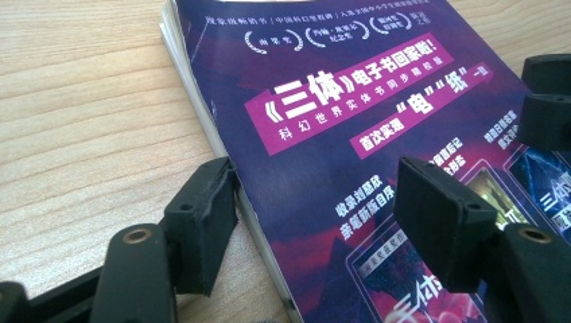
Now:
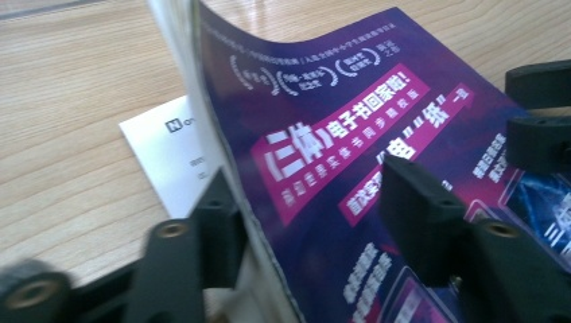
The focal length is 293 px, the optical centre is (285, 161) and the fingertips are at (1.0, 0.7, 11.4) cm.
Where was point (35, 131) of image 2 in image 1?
[54, 50]
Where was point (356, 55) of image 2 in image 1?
[390, 17]
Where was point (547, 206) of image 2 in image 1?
[546, 178]
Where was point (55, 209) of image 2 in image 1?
[71, 128]
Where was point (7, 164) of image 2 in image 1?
[21, 78]
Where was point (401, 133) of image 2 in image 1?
[423, 90]
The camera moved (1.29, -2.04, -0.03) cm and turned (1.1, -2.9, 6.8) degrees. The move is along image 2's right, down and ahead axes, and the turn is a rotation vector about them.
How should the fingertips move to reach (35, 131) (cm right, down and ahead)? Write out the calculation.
Same point in image 1: (54, 50)
Lens distortion: small
Corrected for the turn = (54, 50) rotated by (-1.1, 2.9, -6.8) degrees = (68, 86)
Disparity in y = 86 - 131 = -45 px
Pixels from centre = 86 - 161 = -75 px
Depth = (focal length * move down - pixels from centre * move ahead) / disparity = (293 * (-2.04) - (-75) * (-0.03)) / (-45) = (-597.72 - 2.25) / (-45) = -599.97 / (-45) = 13.3 cm
Right of the camera ≈ -11.5 cm
Down from the camera ≈ -1.4 cm
Offset = (right, down, depth) - fingertips = (-11.5, -1.4, 13.3) - (1.0, 0.7, 11.4) = (-12.5, -2.1, 1.9) cm
Would the fingertips close on that exact spot? no
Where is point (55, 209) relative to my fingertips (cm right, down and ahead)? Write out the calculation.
Same point in image 1: (71, 128)
Lens distortion: small
Corrected for the turn = (71, 128) rotated by (-1.1, 2.9, -6.8) degrees = (91, 158)
Disparity in y = 158 - 209 = -51 px
Pixels from centre = 158 - 161 = -3 px
Depth = (focal length * move down - pixels from centre * move ahead) / disparity = (293 * (-2.04) - (-3) * (-0.03)) / (-51) = (-597.72 - 0.09) / (-51) = -597.81 / (-51) = 11.7 cm
Right of the camera = (x - centre x) * depth / focal length = (55 - 285) * 11.7 / 293 = -9.2 cm
Down from the camera = (y - centre y) * depth / focal length = (209 - 161) * 11.7 / 293 = 1.9 cm
Offset = (right, down, depth) - fingertips = (-9.2, 1.9, 11.7) - (1.0, 0.7, 11.4) = (-10.2, 1.2, 0.3) cm
Would the fingertips close on that exact spot? no
